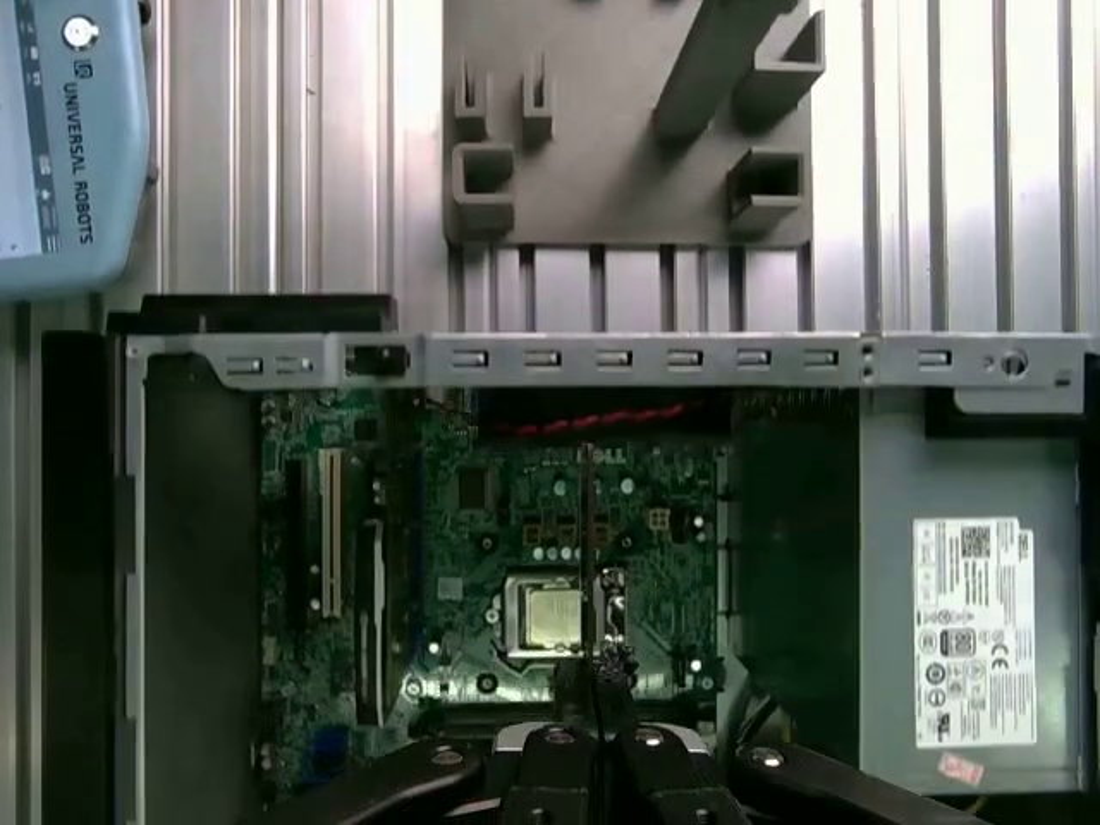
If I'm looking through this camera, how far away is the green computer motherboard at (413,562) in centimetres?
33.5 centimetres
